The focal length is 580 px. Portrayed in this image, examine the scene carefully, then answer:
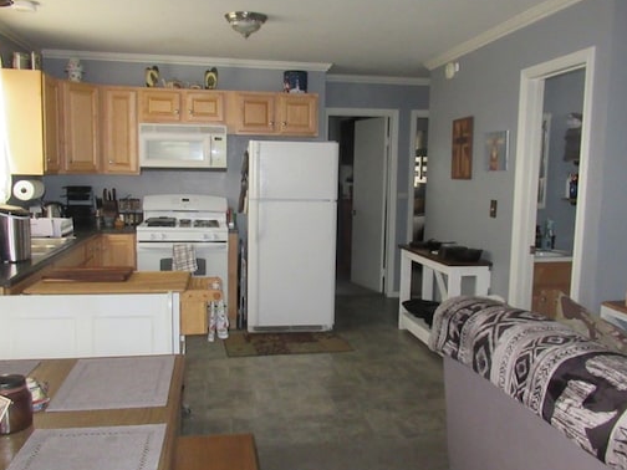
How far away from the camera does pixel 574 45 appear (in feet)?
10.4

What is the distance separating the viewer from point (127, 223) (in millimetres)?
5166

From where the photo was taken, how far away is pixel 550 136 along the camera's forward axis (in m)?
4.71

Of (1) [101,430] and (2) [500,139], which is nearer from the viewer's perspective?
(1) [101,430]

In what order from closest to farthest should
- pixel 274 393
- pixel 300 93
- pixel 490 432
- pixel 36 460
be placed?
pixel 36 460, pixel 490 432, pixel 274 393, pixel 300 93

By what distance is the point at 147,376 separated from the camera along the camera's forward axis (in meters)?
1.56

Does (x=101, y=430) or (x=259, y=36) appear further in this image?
(x=259, y=36)

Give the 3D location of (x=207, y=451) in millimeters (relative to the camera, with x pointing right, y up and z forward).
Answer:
(-318, -650, 1726)

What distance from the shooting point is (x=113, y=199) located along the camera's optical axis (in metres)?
5.20

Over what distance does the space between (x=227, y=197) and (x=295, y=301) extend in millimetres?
1334

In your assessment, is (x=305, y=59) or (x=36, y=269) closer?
(x=36, y=269)

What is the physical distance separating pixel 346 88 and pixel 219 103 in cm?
156

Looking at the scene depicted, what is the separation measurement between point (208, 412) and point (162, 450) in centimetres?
208

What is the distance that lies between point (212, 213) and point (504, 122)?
2.59m

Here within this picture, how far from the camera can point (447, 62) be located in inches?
186

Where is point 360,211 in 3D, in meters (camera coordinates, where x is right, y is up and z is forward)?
(0.54, 0.26, 6.64)

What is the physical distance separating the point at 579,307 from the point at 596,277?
1115 mm

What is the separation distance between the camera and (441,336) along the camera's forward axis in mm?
2081

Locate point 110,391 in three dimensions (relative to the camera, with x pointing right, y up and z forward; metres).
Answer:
(-0.52, -0.40, 1.47)

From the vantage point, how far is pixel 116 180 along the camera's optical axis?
17.3ft

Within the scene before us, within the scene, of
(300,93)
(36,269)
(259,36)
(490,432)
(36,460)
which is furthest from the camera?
(300,93)

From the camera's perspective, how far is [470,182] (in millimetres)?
4379

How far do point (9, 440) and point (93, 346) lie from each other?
0.68m
